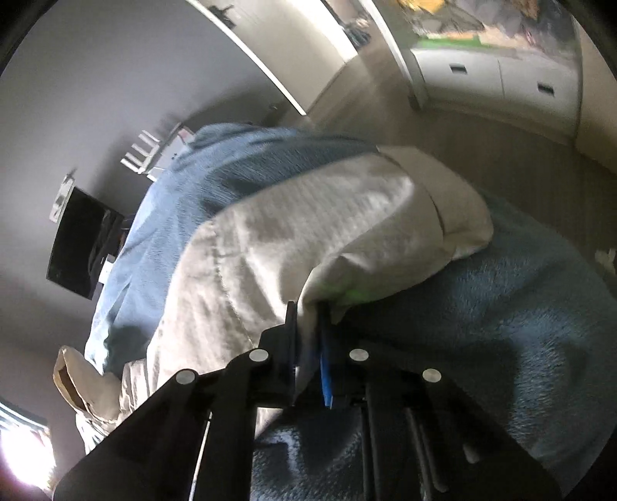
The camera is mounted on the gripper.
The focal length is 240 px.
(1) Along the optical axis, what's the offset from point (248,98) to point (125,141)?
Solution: -32.7 cm
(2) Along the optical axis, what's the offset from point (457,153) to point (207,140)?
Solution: -29.2 cm
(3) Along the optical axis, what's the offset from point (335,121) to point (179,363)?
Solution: -115.2 cm
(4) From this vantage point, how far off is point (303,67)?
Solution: 133.5 cm
